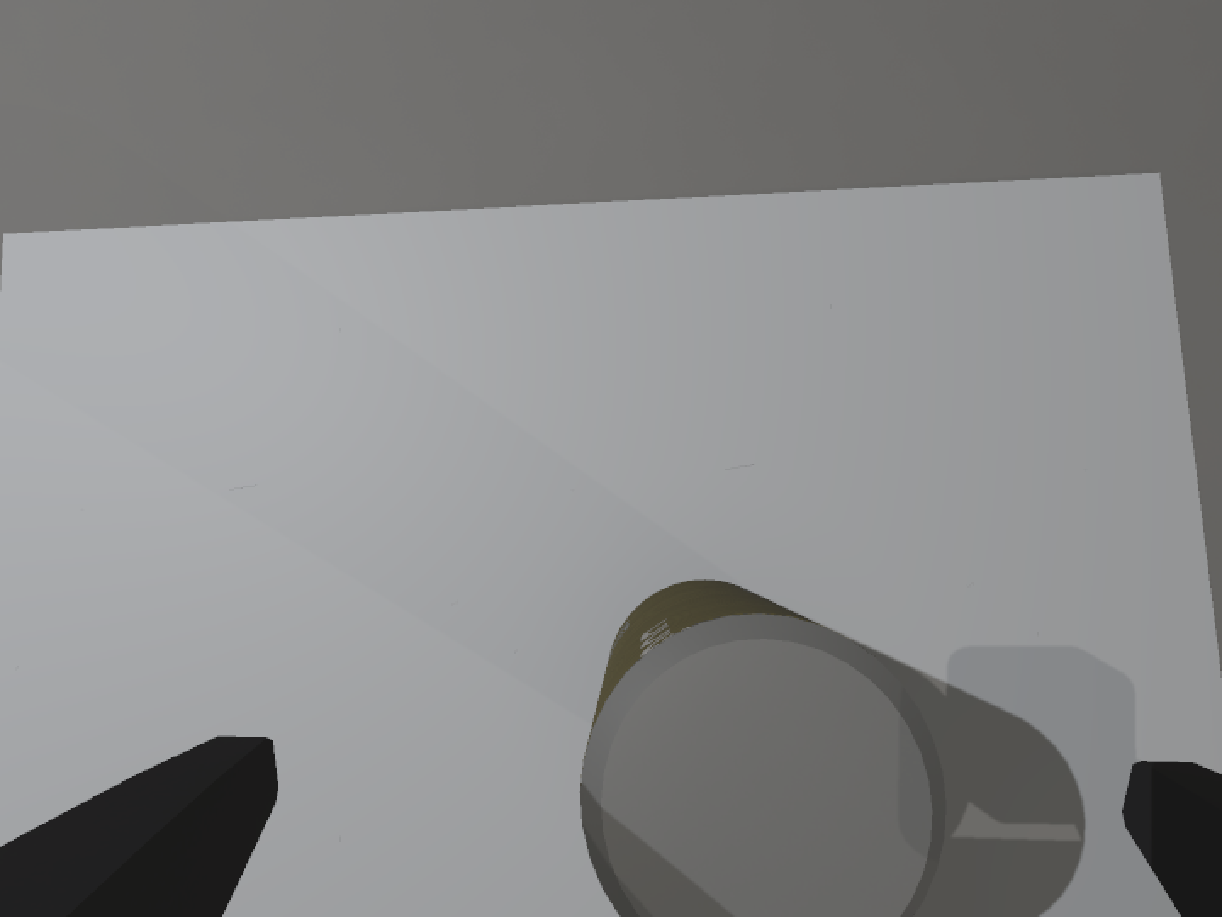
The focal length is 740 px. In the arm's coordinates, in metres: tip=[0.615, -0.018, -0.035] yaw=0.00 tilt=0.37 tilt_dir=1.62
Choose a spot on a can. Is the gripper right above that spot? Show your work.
Can: pixel (756, 768)
Where the gripper would land: (680, 707)
Gap right in the image ≈ 0.013 m
Gap up in the image ≈ -0.010 m
Image right, in the arm's axes = (cos(yaw), sin(yaw)) = (cos(0.00), sin(0.00)) = (1.000, 0.000)
Image up, in the arm's axes = (-sin(yaw), cos(yaw)) = (0.000, 1.000)
Move = gap right · image right + gap up · image up = 0.013 · (1.000, 0.000) + (-0.010) · (0.000, 1.000) = (0.013, -0.010) m
Goal = tip + move = (0.615, -0.018) + (0.013, -0.010) = (0.628, -0.028) m
Length of the move = √(0.013² + (-0.010)²) = 0.016 m
Lined up (within 0.02 m)? 0.016 < 0.02, so yes
